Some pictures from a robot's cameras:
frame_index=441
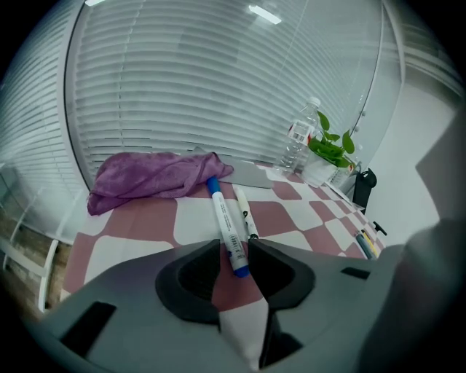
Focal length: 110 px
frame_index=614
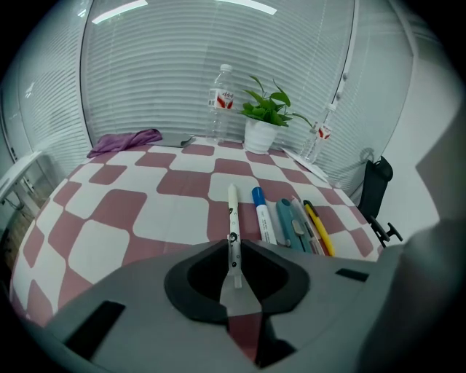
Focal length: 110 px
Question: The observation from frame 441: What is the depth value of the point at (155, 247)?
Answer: The point at (155, 247) sits about 8.7 cm away.

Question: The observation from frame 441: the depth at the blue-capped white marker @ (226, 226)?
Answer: About 11.7 cm.

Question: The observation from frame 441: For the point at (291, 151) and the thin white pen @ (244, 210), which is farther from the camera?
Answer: My answer is the point at (291, 151).

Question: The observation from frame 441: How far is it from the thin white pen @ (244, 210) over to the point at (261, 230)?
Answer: I get 3.6 cm.

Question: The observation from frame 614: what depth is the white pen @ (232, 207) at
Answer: Its depth is about 14.3 cm.

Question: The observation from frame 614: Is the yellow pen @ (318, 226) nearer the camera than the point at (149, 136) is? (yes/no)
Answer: Yes.

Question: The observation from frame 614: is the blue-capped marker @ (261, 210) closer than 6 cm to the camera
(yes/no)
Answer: No.

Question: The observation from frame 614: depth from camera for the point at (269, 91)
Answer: Maybe 31.9 cm.

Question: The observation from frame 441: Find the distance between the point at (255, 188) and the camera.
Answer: Looks like 21.9 cm.

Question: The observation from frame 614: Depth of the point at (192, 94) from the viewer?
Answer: Its depth is about 30.3 cm.

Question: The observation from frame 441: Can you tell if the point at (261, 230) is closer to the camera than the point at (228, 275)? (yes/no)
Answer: No.

